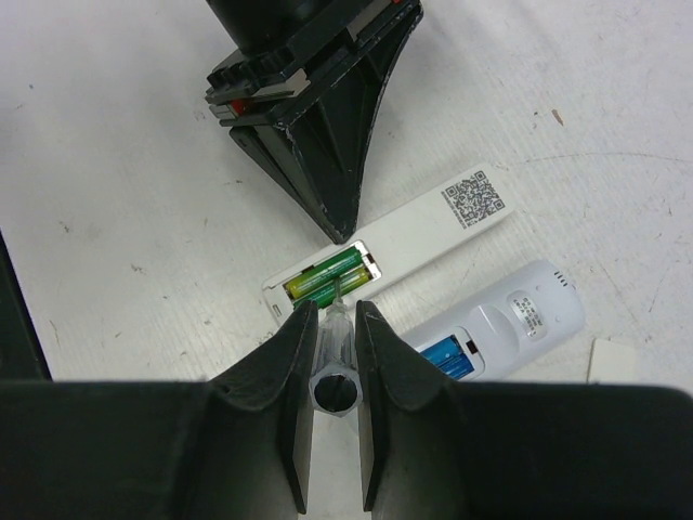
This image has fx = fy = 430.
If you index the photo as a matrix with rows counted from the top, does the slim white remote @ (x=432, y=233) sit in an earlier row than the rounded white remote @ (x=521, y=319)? yes
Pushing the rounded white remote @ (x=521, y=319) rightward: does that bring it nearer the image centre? no
